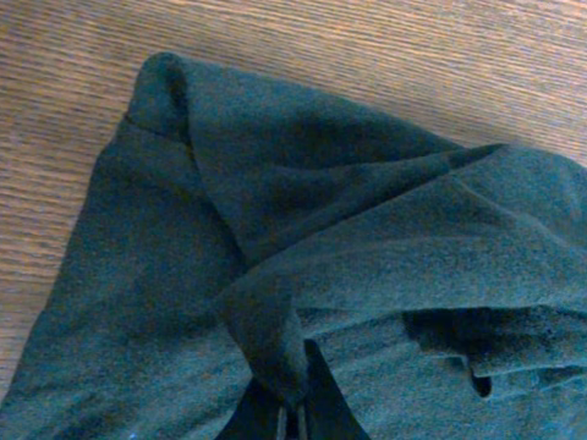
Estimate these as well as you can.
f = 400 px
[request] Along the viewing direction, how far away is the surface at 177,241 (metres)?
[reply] Around 0.12 m.
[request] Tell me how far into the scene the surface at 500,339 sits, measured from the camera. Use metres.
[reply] Around 0.14 m.
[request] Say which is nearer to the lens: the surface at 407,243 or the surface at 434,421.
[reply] The surface at 407,243.
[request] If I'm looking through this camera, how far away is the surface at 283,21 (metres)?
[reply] Around 0.14 m.
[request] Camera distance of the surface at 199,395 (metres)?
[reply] Around 0.12 m.
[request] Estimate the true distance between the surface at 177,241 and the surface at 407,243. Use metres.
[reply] Around 0.07 m.
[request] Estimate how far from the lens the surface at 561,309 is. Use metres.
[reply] Around 0.14 m.
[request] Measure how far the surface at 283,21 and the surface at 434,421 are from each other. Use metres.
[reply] Around 0.15 m.
